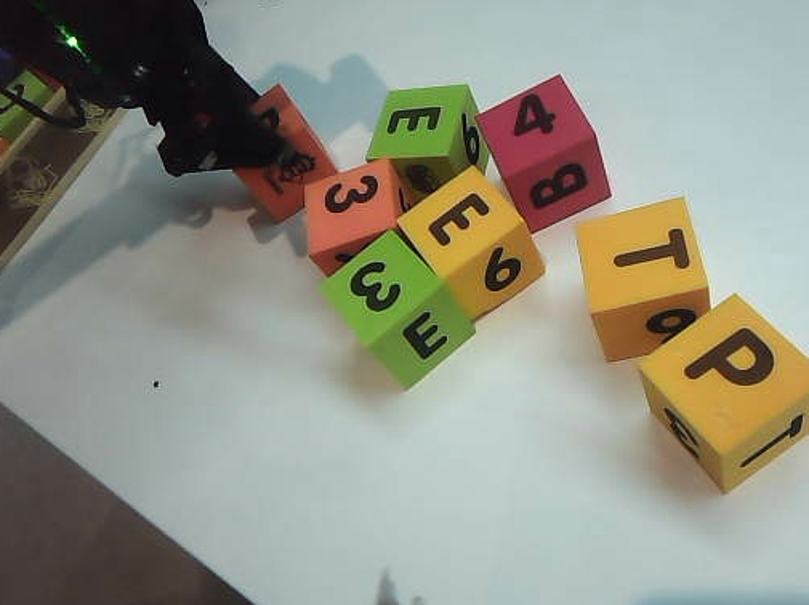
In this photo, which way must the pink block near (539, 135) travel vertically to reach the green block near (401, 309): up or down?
down

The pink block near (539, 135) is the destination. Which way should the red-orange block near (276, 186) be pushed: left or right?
right

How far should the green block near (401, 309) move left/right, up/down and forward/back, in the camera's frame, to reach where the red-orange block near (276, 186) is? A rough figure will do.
88 millimetres to the left, 81 millimetres up and 105 millimetres forward

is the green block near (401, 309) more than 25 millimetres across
yep

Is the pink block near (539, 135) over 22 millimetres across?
yep

